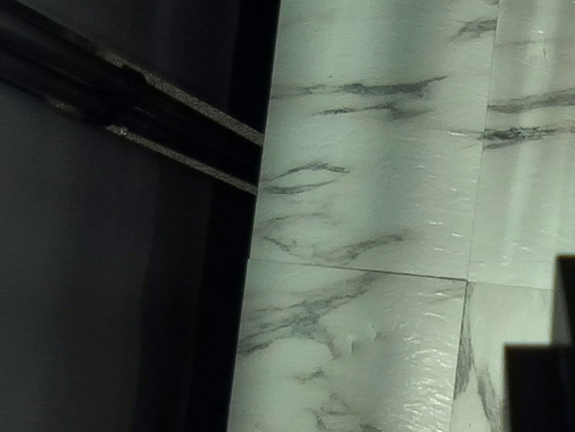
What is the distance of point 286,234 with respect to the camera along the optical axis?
0.732 m

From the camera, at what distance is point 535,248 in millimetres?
669

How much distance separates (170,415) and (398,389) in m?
0.256

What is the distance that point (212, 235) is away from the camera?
90.9 centimetres

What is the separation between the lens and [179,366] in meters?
0.884

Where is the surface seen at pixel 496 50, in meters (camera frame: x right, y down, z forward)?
(0.140, -0.111, 0.701)

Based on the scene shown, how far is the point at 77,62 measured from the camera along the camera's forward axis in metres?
0.727

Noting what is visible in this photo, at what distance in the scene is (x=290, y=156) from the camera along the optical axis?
74.1 centimetres

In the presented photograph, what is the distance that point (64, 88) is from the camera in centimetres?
73.2

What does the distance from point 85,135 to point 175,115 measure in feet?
0.332

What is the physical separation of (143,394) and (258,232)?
18.6 centimetres

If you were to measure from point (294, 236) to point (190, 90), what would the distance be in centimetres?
19.5

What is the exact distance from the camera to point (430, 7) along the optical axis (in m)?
0.724

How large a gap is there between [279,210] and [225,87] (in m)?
0.214

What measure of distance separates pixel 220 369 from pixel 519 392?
63.4 cm

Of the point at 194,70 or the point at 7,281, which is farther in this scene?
the point at 194,70

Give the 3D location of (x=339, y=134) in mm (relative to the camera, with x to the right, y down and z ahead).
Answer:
(37, -55, 731)

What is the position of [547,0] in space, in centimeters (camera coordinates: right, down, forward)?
(17.4, -14.4, 69.4)

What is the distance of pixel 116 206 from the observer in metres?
0.804
